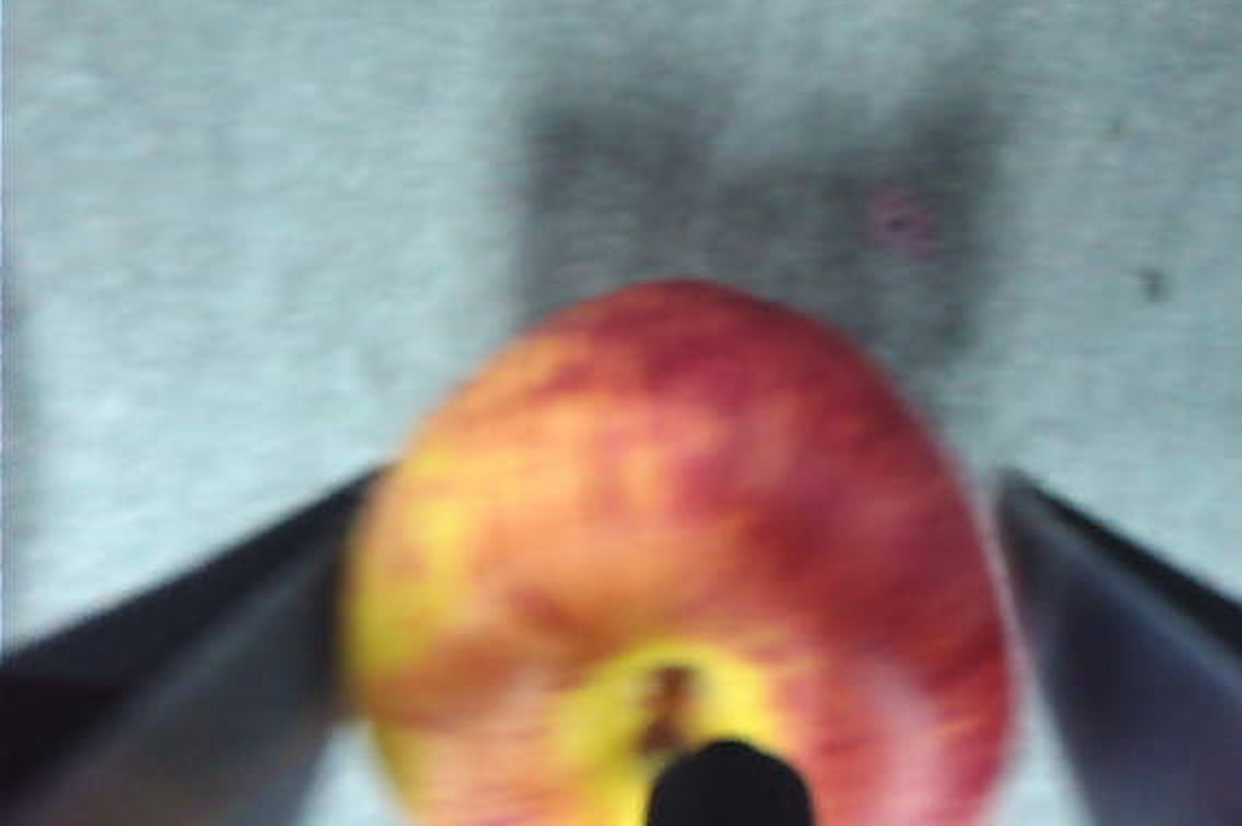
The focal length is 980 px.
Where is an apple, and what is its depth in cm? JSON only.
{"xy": [678, 532], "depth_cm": 8.6}
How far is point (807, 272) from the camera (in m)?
0.149
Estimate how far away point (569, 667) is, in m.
0.089
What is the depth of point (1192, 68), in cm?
13.9
